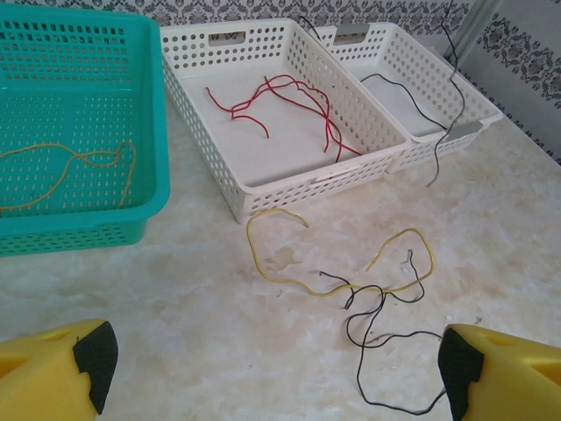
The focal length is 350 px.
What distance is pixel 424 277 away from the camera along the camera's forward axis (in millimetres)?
431

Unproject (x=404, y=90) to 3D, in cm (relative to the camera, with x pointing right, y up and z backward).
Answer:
(25.8, 24.4, -68.1)

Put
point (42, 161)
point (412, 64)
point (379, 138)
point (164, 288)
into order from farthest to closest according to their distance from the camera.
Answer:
point (412, 64) → point (379, 138) → point (42, 161) → point (164, 288)

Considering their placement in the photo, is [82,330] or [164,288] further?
[164,288]

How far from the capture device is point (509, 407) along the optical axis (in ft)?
0.223

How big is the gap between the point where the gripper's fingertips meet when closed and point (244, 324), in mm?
281

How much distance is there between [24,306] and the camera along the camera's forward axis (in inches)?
13.07

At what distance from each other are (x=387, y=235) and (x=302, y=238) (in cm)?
11.9

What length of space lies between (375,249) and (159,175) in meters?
0.282

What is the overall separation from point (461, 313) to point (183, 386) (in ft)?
1.075

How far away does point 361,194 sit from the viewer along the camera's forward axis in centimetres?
50.0

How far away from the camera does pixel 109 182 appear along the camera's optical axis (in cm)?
42.7

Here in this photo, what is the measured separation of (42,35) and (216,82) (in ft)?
0.817

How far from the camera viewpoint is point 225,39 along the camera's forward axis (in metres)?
0.570

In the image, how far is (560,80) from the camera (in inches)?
26.55

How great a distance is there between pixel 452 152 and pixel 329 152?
0.756ft

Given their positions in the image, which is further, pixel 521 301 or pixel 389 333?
pixel 521 301

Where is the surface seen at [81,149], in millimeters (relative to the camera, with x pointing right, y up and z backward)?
(-255, 84, -451)

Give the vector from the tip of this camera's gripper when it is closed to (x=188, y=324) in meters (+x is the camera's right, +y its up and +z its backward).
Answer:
(-0.089, -0.078, -0.256)

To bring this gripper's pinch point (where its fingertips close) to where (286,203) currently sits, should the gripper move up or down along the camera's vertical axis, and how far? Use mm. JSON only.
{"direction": "up", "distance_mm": 47}

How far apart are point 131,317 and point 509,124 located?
0.764 meters

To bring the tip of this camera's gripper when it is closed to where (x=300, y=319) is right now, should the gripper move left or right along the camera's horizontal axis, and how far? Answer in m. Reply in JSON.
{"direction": "right", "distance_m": 0.027}

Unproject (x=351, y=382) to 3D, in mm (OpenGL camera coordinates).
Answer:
(77, -170, -345)

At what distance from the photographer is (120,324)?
338mm

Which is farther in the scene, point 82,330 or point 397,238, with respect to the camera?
point 397,238

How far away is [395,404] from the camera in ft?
1.115

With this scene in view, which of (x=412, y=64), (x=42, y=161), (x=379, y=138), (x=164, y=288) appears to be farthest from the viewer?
(x=412, y=64)
